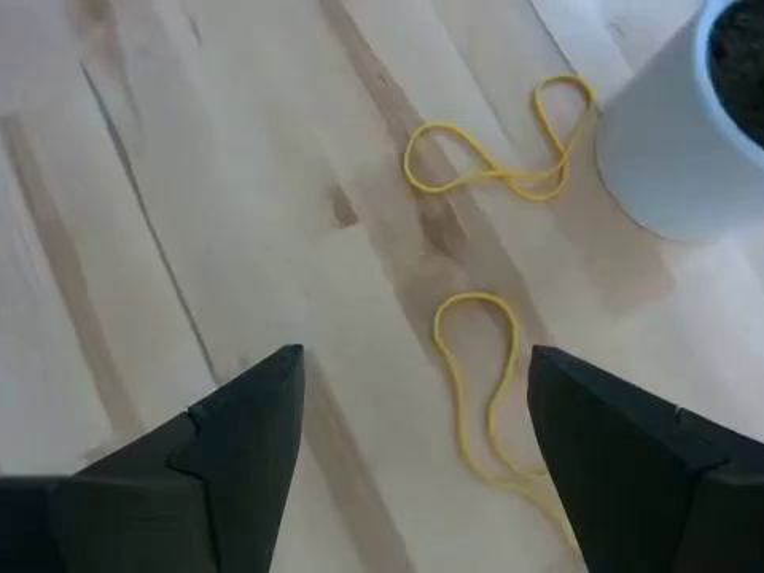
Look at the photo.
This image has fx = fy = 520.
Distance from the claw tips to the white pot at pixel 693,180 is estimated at 0.171 metres.
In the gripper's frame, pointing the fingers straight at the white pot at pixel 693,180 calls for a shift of 0.120 metres to the right and 0.021 metres up.
